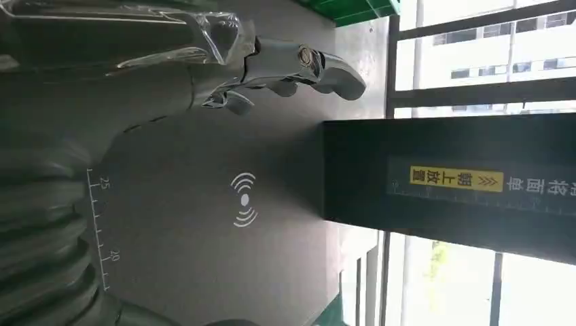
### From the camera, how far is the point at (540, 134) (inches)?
10.1 in.

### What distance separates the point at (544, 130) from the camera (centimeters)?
25.6 cm.

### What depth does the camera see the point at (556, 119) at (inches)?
9.9 in.

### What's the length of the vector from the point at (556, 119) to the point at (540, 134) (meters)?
0.016 m.

